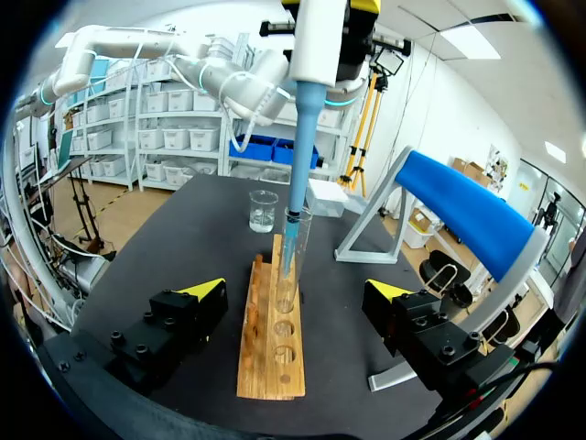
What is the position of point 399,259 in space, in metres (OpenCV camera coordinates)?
(0.271, 0.120, 0.449)

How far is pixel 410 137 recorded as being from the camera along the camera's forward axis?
2.209 meters

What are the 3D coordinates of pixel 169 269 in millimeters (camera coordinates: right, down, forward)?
(-235, 103, 290)

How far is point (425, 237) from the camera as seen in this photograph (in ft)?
6.054

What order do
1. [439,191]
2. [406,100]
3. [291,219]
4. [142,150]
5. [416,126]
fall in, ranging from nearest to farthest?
[291,219] → [439,191] → [142,150] → [406,100] → [416,126]

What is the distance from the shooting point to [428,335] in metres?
0.061

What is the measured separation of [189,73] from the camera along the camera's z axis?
36.5 centimetres

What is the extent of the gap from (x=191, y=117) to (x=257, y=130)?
0.849 metres

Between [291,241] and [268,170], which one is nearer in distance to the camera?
[291,241]

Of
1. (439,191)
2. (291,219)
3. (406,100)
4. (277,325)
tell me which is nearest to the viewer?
(291,219)

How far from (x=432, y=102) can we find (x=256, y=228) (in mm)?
3012

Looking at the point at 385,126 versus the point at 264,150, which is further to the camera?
the point at 385,126

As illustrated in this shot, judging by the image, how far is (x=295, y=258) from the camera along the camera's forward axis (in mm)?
153

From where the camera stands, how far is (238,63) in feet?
4.275

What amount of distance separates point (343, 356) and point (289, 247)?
210 millimetres

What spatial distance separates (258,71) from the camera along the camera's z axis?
0.269 meters

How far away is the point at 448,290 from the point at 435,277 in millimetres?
173

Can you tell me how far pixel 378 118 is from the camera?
207.6cm

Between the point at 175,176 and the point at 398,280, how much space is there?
2182 mm

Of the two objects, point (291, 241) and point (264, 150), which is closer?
point (291, 241)

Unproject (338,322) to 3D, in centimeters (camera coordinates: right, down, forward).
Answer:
(6.7, 17.6, 27.5)

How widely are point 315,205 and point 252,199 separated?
0.683ft

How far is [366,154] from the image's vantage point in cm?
230.9
